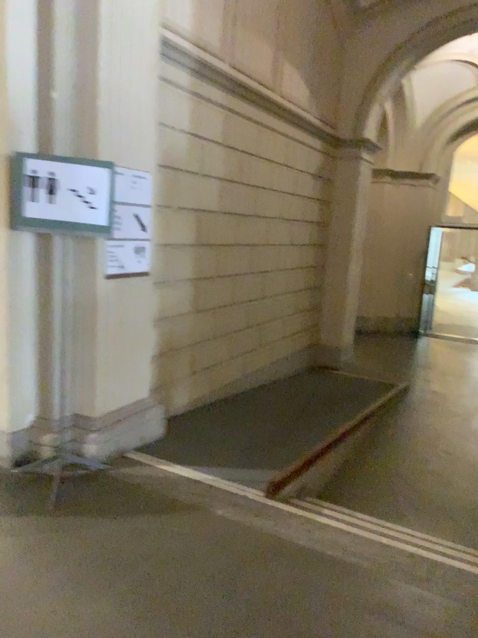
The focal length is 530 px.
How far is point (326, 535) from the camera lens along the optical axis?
8.67 ft

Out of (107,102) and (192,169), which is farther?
(192,169)

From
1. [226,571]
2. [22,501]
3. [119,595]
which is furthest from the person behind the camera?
[22,501]

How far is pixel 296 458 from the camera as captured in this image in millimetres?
3689

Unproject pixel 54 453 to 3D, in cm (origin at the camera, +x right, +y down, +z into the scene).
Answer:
(-111, 82, 316)

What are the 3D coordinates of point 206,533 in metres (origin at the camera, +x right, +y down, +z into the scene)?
(-0.17, 1.07, 2.62)

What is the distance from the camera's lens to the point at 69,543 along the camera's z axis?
8.11 feet

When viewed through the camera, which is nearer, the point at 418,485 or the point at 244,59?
the point at 418,485

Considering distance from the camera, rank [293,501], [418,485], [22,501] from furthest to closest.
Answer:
[418,485] > [293,501] > [22,501]

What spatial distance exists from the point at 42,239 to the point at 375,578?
249 cm

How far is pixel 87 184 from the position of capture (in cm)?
279

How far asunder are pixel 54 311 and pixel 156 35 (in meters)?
1.93

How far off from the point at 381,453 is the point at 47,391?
2.89 m

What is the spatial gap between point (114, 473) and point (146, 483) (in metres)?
0.23

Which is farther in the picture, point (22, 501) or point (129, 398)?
point (129, 398)

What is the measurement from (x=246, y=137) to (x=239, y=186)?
47 centimetres

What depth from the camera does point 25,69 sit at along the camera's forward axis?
2875 mm

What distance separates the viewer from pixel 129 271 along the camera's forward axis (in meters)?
3.43

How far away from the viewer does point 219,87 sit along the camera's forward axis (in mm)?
4406

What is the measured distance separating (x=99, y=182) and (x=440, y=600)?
2.57m

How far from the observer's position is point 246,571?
2361 millimetres

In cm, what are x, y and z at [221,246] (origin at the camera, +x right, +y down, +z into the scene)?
(-17, -63, 476)

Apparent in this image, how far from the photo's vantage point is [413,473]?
14.2 feet
